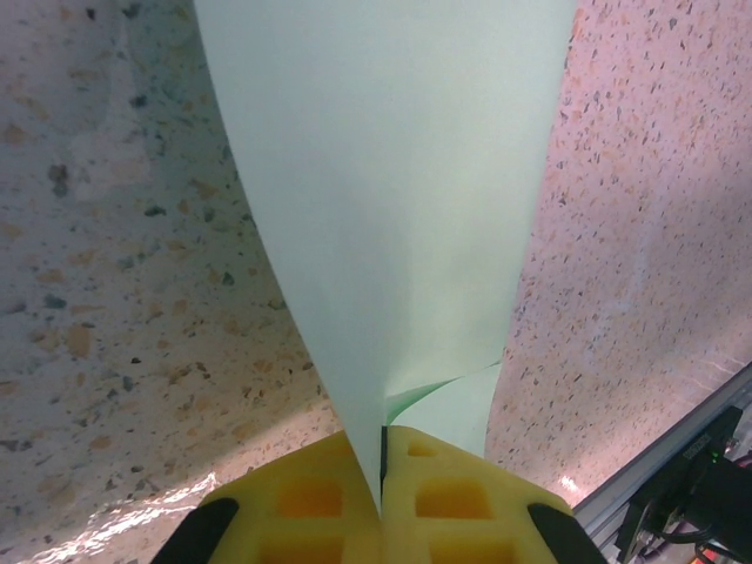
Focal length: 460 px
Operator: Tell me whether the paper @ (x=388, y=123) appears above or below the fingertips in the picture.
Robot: above
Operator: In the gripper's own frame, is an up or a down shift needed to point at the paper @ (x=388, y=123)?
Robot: up
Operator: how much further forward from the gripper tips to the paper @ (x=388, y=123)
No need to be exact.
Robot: 3cm
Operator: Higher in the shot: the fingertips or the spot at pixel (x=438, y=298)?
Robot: the spot at pixel (x=438, y=298)
